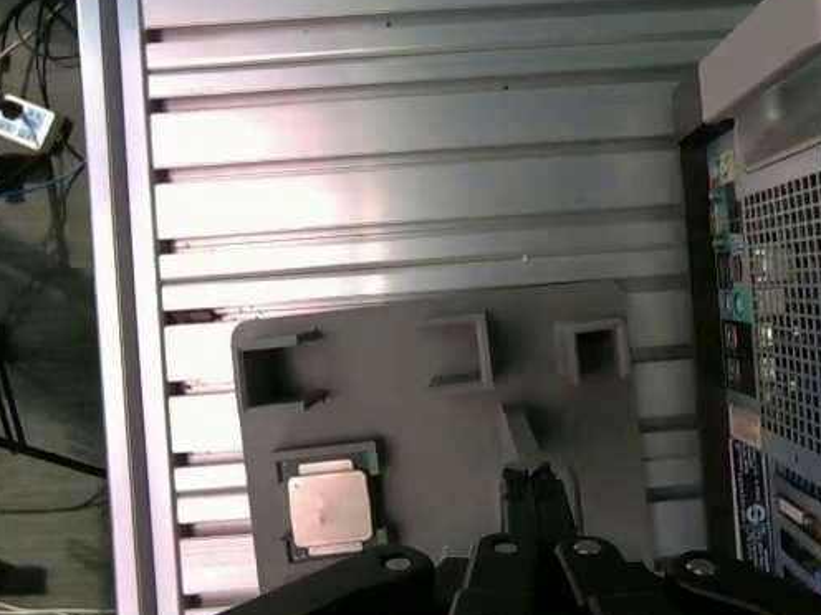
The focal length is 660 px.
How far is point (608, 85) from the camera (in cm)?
37.0
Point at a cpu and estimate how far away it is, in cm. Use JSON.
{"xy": [330, 508], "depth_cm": 34.3}
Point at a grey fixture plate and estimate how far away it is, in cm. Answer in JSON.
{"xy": [446, 417], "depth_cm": 36.0}
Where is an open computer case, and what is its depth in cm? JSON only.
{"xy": [811, 285], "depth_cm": 25.4}
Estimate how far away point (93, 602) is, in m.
1.187
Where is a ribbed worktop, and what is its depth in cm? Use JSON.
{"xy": [379, 86], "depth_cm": 36.9}
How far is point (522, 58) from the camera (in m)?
0.370
